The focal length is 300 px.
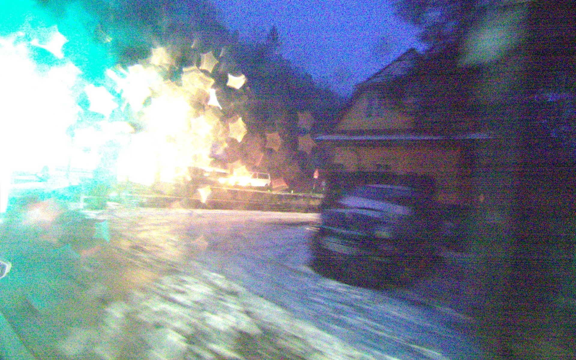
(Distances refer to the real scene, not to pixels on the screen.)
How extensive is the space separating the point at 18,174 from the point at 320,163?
2697 cm

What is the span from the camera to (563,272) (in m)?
2.18

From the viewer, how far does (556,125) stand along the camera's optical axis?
2436mm

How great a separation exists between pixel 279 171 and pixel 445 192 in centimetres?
4652

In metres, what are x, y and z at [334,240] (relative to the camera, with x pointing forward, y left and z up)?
(4.80, -0.73, -0.82)

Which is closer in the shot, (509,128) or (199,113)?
(509,128)

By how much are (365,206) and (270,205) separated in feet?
62.4

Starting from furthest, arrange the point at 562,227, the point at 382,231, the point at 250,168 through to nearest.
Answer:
the point at 250,168, the point at 382,231, the point at 562,227

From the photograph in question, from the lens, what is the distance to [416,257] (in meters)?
4.97

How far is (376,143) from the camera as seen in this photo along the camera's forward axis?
12.2 metres

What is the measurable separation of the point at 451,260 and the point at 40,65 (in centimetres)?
1136

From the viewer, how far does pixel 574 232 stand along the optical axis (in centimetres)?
230

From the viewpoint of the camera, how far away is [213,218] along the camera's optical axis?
11072 millimetres

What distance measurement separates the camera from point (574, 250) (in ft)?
7.42

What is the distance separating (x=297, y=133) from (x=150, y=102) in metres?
26.3

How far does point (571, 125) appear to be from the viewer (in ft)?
8.14

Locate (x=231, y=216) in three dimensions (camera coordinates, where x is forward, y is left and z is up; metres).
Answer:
(12.64, 2.47, -1.18)

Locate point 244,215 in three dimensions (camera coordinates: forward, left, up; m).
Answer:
(13.93, 2.09, -1.26)

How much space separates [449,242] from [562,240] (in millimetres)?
6700

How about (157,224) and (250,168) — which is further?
(250,168)

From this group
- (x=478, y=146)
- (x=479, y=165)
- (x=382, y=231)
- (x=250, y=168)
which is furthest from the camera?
(x=250, y=168)

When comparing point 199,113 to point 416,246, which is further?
point 199,113

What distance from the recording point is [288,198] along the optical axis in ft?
97.4
